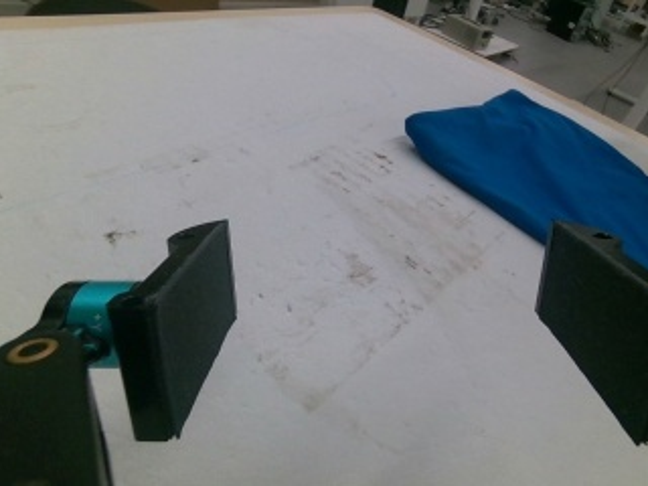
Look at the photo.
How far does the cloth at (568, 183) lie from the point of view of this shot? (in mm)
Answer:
311 mm
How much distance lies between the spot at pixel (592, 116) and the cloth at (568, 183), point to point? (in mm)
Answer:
253 mm
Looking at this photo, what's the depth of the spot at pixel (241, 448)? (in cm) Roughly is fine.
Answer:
14 cm
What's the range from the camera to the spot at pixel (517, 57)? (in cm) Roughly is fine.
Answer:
315 cm
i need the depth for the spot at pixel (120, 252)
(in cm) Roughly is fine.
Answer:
20 cm
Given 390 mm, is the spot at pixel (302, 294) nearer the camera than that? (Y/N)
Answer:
Y
